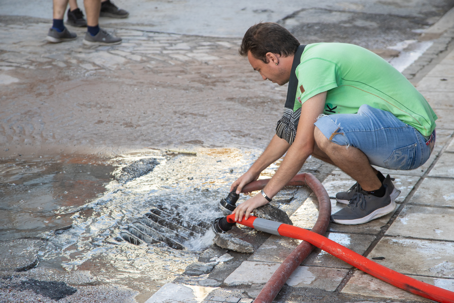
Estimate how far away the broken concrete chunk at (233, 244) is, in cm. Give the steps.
Endpoints: (214, 237), (253, 252)
True span ≈ 25.0 cm
Span in pixels = √((253 - 214)² + (252 - 237)²) = 42 px
Focal length ≈ 820 px
Distance from the camera = focal length · true span / span in pixels = 820 · 25.0 / 42 = 488.1 cm
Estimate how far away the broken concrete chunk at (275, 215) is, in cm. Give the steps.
Endpoints: (252, 211), (291, 220)
True span ≈ 24.9 cm
Span in pixels = √((291 - 252)² + (220 - 211)²) = 40 px
Distance from the camera = focal length · true span / span in pixels = 820 · 24.9 / 40 = 510.4 cm
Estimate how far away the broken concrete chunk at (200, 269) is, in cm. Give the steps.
Endpoints: (183, 273), (217, 263)
True span ≈ 20.5 cm
Span in pixels = √((217 - 183)² + (273 - 263)²) = 35 px
Distance from the camera = focal length · true span / span in pixels = 820 · 20.5 / 35 = 480.3 cm
